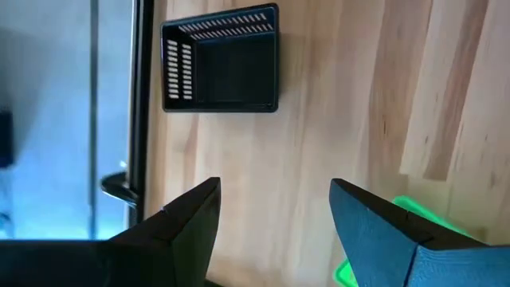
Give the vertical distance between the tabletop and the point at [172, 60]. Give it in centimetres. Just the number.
4.0

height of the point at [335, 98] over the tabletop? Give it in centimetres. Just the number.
0.0

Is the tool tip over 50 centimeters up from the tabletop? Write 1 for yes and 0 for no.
0

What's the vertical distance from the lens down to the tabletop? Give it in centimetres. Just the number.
32.2

